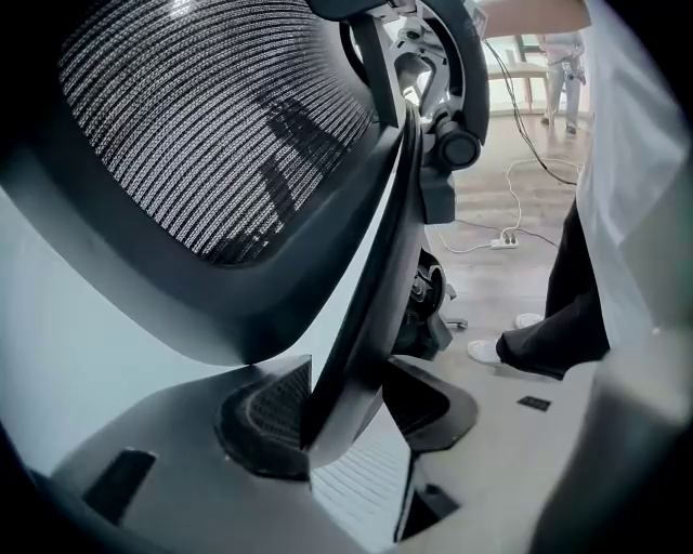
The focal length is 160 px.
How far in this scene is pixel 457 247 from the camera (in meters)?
0.97

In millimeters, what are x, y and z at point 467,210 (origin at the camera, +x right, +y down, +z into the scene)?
(891, -497, 1011)

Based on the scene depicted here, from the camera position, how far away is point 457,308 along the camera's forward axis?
2.765 feet

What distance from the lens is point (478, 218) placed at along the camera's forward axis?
37.15 inches

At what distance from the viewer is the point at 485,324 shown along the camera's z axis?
71.8 centimetres

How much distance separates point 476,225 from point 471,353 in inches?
32.77

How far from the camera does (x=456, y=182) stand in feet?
3.78

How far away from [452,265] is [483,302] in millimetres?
303

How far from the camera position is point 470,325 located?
0.77m

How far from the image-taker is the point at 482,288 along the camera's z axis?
2.606ft

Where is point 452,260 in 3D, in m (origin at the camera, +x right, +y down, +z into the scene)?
(0.686, -0.110, 0.966)

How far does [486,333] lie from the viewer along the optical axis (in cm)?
69.8
